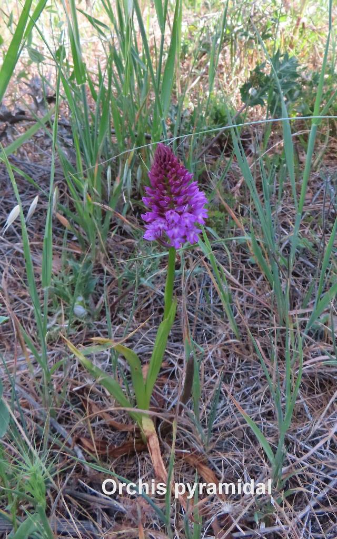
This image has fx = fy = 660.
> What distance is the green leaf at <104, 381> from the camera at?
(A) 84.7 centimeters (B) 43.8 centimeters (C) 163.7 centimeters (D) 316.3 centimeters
(B)
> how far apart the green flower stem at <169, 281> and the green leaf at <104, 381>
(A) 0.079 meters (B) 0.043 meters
(A)
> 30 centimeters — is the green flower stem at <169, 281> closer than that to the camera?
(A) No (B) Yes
(A)
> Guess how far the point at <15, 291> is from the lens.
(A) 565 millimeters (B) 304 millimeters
(A)
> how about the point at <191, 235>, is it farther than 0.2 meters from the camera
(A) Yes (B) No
(A)
